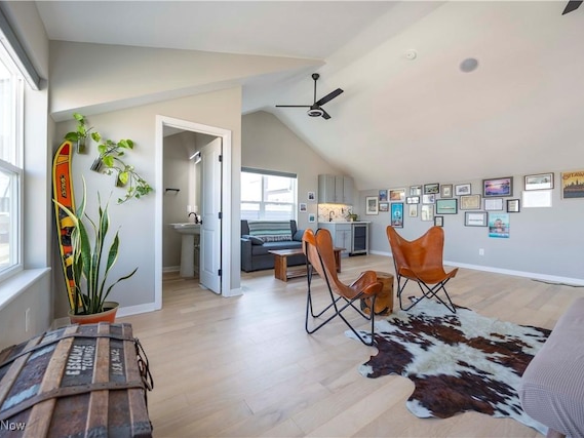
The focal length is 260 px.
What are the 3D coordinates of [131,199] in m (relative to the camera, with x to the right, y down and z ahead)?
(-1.64, -0.20, 2.66)

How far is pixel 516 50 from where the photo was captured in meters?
3.01

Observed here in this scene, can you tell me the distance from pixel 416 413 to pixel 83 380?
4.91 feet

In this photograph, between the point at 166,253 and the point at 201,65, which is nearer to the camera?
the point at 201,65

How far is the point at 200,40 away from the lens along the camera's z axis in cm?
258

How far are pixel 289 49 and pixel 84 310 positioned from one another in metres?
3.34

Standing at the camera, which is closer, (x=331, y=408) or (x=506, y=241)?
(x=331, y=408)

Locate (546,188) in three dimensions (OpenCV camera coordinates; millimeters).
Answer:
(4354, -525, 4290)

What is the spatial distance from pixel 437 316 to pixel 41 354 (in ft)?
9.87

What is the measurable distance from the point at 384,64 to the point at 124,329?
14.1ft

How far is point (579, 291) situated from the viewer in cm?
352

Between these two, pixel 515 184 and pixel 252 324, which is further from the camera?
pixel 515 184

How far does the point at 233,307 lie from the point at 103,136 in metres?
2.17

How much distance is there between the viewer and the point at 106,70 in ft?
7.78

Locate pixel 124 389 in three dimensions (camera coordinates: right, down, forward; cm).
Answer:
(-54, 56, 85)

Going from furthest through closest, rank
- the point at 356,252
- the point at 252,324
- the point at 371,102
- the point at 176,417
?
the point at 356,252 > the point at 371,102 > the point at 252,324 > the point at 176,417

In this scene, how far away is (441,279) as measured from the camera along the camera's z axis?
2684mm

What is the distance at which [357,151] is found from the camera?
19.7 ft

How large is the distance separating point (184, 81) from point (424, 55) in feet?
10.1

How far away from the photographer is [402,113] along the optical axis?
4443 millimetres

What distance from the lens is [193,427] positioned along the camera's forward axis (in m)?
1.27

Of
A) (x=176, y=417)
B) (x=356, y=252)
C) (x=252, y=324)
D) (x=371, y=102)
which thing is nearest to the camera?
(x=176, y=417)

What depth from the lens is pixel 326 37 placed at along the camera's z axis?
9.44 ft
